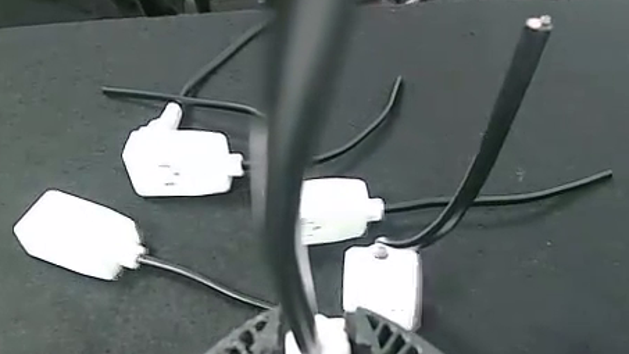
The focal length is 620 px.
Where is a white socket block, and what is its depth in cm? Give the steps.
Position in the image: (382, 282)
Edges: (343, 285), (421, 285)
Size in the image = 421 - 343 = 78 px
Real size ≈ 3.1 cm
Distance from the camera = focal length × real size / size in the image = 620 × 3.1 / 78 = 24.6 cm
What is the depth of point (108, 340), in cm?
26.7
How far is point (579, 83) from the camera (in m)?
0.355
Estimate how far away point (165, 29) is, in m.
0.373
